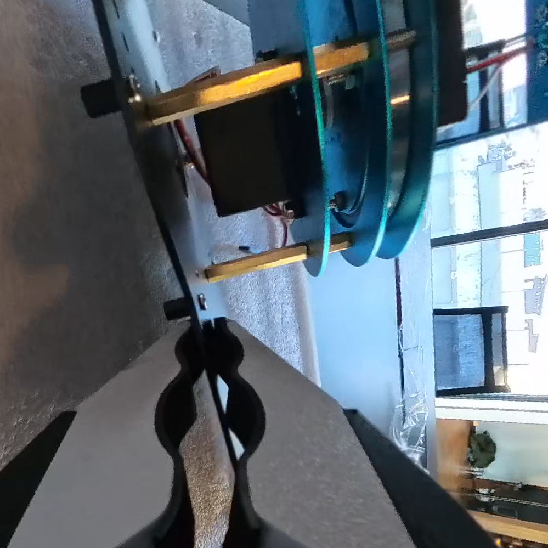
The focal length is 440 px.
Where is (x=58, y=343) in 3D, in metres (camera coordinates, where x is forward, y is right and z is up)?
(0.168, -0.088, -0.029)

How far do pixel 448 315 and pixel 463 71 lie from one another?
2.433 meters

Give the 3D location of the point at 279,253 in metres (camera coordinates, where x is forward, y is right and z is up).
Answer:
(0.158, 0.000, 0.005)

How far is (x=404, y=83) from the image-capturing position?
0.425ft

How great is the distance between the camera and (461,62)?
0.557 ft

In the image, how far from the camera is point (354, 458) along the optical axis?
0.080 m

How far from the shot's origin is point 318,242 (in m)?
0.140

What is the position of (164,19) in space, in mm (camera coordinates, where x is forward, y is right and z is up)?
(248, -58, 123)

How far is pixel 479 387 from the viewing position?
236.5cm

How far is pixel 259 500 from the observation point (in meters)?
0.069

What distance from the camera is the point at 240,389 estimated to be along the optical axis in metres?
0.099

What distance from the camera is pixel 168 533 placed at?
62 mm

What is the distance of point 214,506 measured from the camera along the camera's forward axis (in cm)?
22.1
